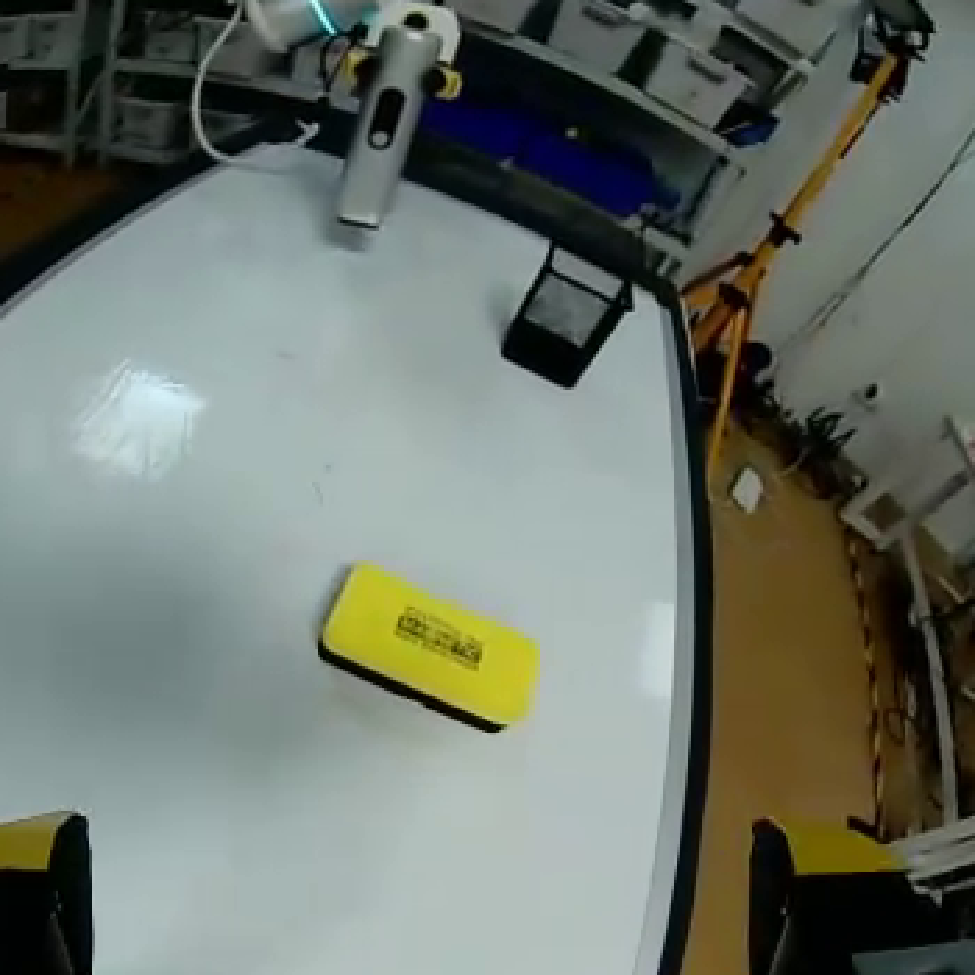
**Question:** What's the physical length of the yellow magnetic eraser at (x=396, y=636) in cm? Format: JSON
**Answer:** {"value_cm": 11.0}

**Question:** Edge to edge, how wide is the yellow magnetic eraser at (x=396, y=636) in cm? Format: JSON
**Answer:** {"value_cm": 5.2}

